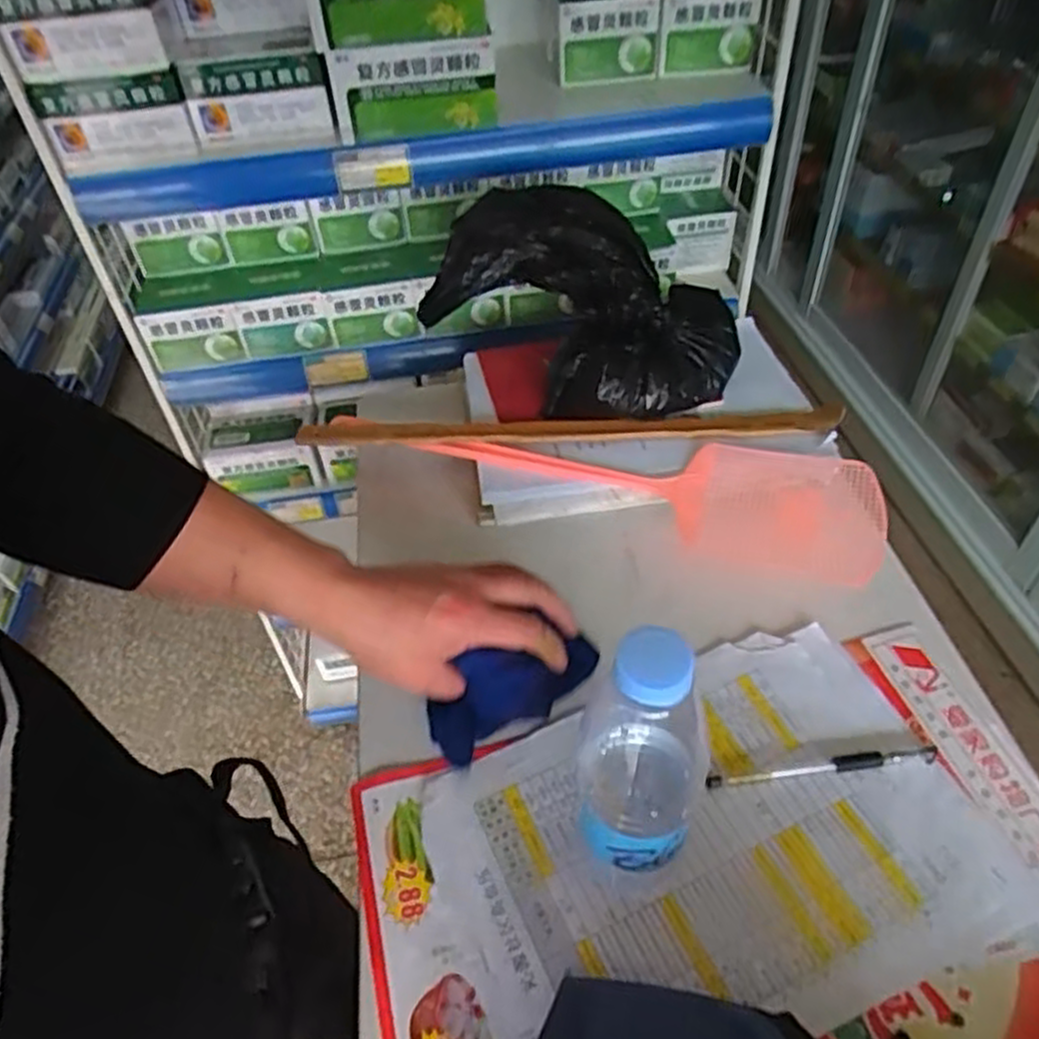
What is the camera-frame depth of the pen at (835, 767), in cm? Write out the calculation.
Edge pixels: (705, 784), (936, 751)
Physical size parallel to the image plane ≈ 14.8 cm
Apparent size = √((936 − 705)² + (784 − 751)²) = 233 px
Focal length ≈ 770 px
Depth = focal length × physical size / apparent size = 770 × 14.8 / 233 = 48.9 cm
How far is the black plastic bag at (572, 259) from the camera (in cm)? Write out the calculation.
Edge pixels: (462, 214), (713, 404)
Physical size parallel to the image plane ≈ 26.7 cm
Apparent size = √((713 − 462)² + (404 − 214)²) = 315 px
Depth = focal length × physical size / apparent size = 770 × 26.7 / 315 = 65.3 cm
